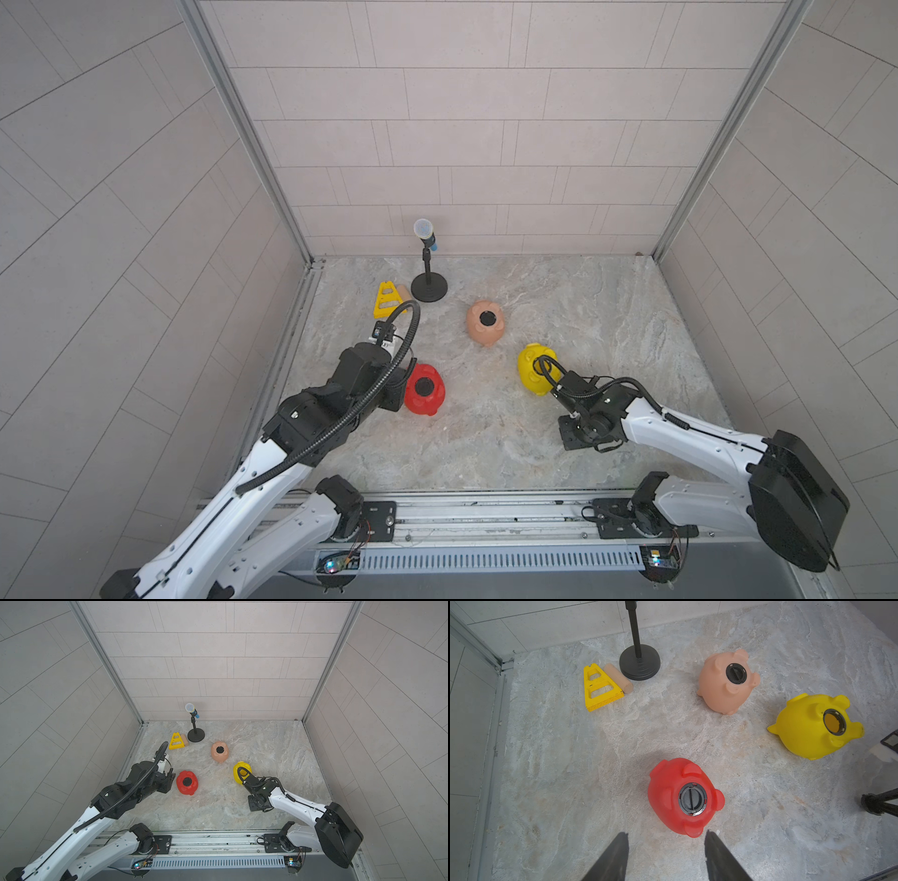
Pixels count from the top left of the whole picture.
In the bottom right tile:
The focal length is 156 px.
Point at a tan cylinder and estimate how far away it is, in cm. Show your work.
Pixel: (618, 678)
Endpoints: (606, 664), (631, 692)
Apparent size = sqrt((631 - 606)^2 + (692 - 664)^2) = 38 px
Real size: about 10.0 cm
Depth = focal length * real size / apparent size = 156 * 10.0 / 38 = 41.1 cm
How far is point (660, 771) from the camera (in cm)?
25.5
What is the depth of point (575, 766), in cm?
33.5
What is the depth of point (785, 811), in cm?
30.4
